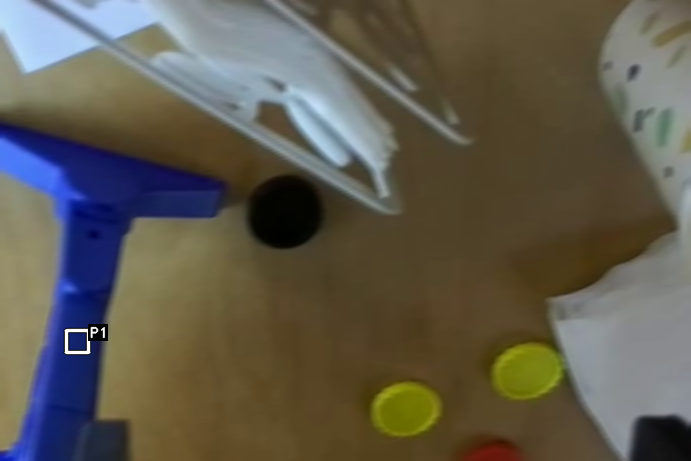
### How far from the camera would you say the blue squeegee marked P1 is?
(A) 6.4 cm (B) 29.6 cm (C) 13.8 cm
(B) 29.6 cm

